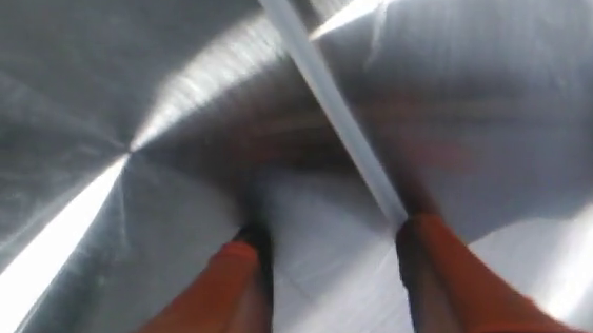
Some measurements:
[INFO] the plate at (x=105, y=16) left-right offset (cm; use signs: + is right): -4.6
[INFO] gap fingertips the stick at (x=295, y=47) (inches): 2.1
